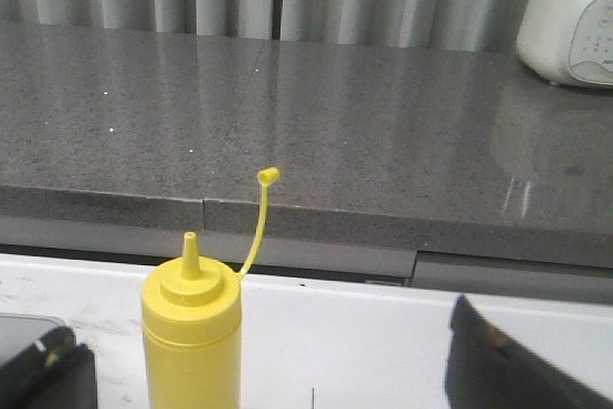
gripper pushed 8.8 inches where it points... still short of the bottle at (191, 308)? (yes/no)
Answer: No.
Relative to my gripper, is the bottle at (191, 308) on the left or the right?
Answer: With respect to the fingers, the bottle at (191, 308) is located on the left.
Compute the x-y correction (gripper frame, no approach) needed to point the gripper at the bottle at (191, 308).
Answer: The alignment correction needed for the bottle at (191, 308) in the gripper's own frame is 1.6 inches left and 3.5 inches down.
